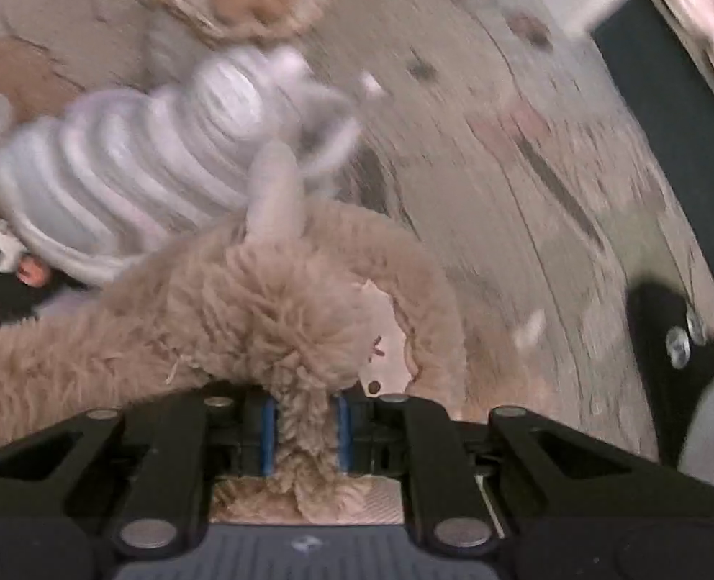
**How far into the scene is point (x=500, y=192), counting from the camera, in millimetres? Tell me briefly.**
Measured from the camera, point (x=500, y=192) is 445 mm away.

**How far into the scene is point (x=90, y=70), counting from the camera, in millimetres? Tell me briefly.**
Measured from the camera, point (x=90, y=70) is 340 mm away.

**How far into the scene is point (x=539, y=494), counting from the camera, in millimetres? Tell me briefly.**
Measured from the camera, point (x=539, y=494) is 71 mm away.

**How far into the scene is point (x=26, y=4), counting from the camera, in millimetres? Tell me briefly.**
Measured from the camera, point (x=26, y=4) is 334 mm away.

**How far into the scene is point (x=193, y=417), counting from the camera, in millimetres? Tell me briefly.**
Measured from the camera, point (x=193, y=417) is 92 mm away.

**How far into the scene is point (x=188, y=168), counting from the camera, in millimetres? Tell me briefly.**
Measured from the camera, point (x=188, y=168) is 227 mm away.

